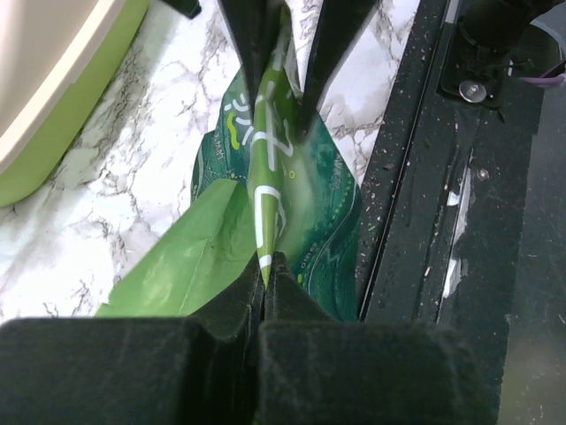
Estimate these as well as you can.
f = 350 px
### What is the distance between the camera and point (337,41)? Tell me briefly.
The depth of point (337,41) is 5.0 in.

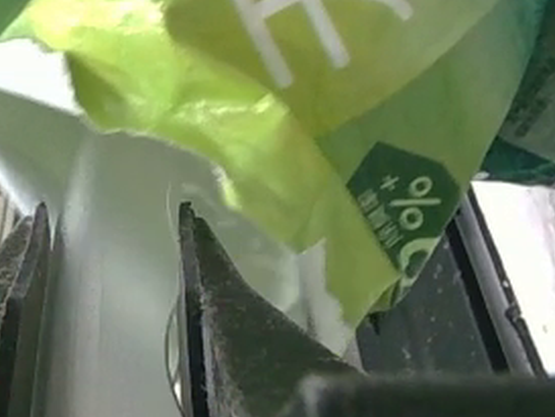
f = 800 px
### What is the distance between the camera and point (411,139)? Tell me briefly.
The depth of point (411,139) is 5.6 in.

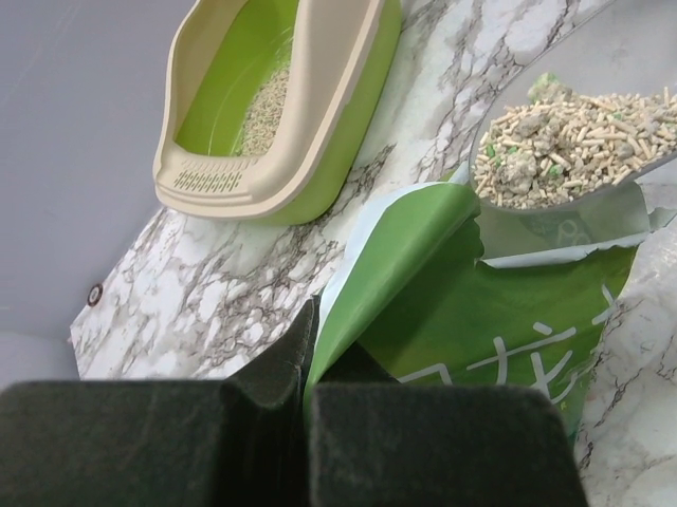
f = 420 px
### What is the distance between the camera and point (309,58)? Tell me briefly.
The depth of point (309,58) is 14.9 in.

